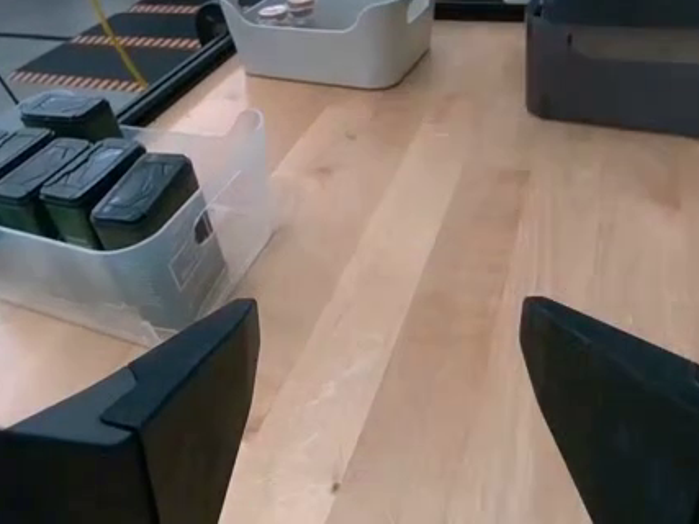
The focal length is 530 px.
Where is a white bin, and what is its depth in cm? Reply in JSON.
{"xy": [331, 17], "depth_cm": 59.3}
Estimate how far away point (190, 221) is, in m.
0.271
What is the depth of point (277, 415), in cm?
25.6
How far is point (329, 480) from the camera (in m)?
0.229
